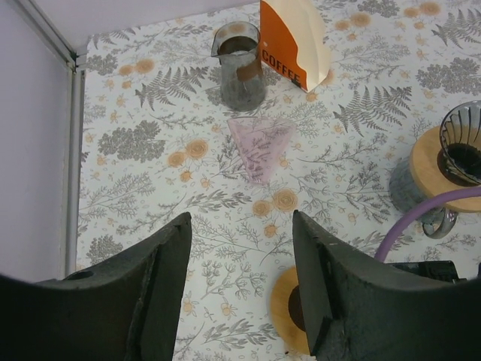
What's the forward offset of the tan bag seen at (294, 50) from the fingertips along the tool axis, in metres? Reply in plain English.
Only counting the approach direction, the tan bag seen at (294, 50) is forward of the fingertip plane by 0.41 m.

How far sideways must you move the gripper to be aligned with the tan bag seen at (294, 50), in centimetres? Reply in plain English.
In the left-right direction, the tan bag seen at (294, 50) is displaced from the claw by 9 cm right.

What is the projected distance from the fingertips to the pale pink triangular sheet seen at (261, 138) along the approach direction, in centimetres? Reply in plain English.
The fingertips would come level with the pale pink triangular sheet seen at (261, 138) after a forward move of 32 cm.

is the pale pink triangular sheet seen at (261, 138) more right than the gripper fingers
yes

